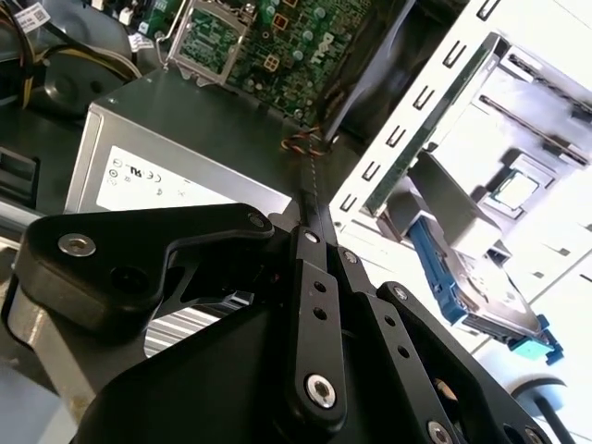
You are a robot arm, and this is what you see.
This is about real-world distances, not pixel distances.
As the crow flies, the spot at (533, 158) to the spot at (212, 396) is 40.5 cm.
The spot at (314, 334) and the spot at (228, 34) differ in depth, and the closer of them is the spot at (314, 334).
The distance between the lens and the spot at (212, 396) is 6.0 cm.
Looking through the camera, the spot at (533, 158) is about 36.3 cm away.
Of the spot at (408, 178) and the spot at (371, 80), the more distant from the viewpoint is the spot at (408, 178).
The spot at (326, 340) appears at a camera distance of 7.4 cm.
